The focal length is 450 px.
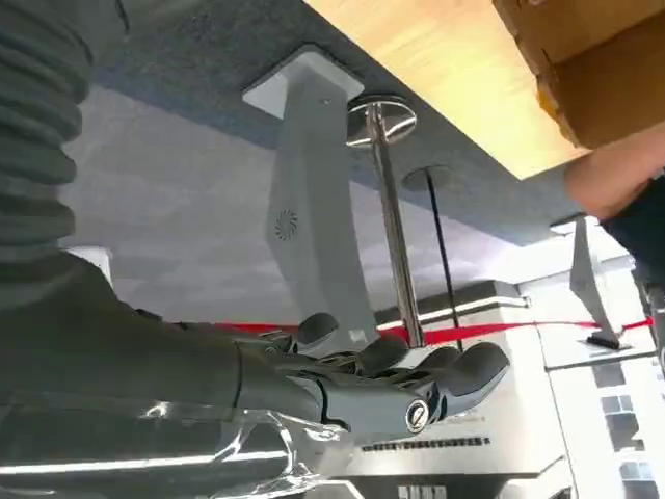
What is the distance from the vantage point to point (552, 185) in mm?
2622

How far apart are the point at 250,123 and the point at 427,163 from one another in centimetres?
95.2

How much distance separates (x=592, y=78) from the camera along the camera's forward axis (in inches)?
9.75

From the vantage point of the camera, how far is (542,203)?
289.7 centimetres

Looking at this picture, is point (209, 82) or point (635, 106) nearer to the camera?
point (635, 106)

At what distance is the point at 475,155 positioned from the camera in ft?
6.998

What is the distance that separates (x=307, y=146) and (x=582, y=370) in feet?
16.514

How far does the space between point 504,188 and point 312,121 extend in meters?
1.621

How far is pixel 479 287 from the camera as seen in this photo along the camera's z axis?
5.215 m

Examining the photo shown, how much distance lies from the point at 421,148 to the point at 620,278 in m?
4.179

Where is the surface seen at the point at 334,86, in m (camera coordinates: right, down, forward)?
(0.008, -0.531, 1.475)

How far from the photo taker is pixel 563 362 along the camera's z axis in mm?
5123

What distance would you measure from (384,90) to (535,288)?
4.659 metres

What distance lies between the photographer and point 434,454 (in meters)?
5.136

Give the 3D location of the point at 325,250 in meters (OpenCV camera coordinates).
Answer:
(-0.016, 0.002, 1.267)

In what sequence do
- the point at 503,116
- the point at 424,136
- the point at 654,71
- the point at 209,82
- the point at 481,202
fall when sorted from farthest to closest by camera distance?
1. the point at 481,202
2. the point at 424,136
3. the point at 209,82
4. the point at 503,116
5. the point at 654,71

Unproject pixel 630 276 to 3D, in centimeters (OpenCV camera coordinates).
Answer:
(342.3, 30.5, 485.0)

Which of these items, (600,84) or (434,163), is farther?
(434,163)

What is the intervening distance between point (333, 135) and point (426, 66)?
107.7cm

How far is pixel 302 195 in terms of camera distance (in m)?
1.279

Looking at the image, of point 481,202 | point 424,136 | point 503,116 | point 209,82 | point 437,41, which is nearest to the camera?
point 437,41

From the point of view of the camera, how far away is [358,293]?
51.78 inches

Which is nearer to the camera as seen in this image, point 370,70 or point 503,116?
point 503,116
